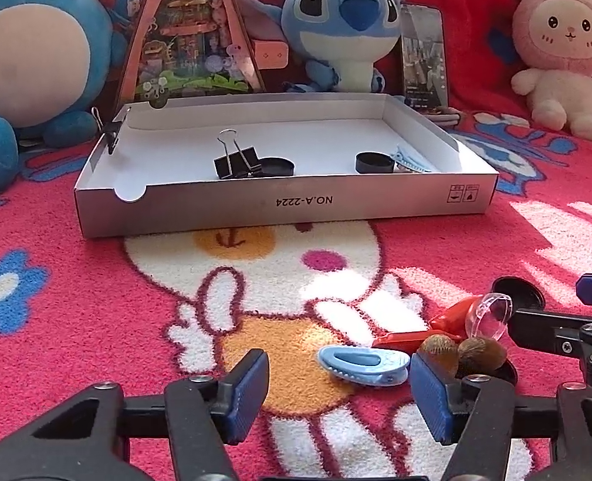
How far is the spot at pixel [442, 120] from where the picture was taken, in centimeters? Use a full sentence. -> Measured from the camera, the spot at pixel [442, 120] is 50.4 centimeters away.
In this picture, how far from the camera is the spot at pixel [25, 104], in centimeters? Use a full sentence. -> The distance from the camera to the spot at pixel [25, 104] is 36.6 centimeters.
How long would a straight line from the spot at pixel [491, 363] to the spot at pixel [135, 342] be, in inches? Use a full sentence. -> The vector from the spot at pixel [491, 363] to the spot at pixel [135, 342] has a length of 6.6 inches.
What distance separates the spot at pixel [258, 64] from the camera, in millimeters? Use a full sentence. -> In this image, the depth of the spot at pixel [258, 64] is roughly 488 millimeters.
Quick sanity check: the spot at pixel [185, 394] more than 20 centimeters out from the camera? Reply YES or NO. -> NO
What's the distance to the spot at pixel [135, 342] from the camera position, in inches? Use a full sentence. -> Relative to the camera, the spot at pixel [135, 342] sits at a depth of 7.8 inches.
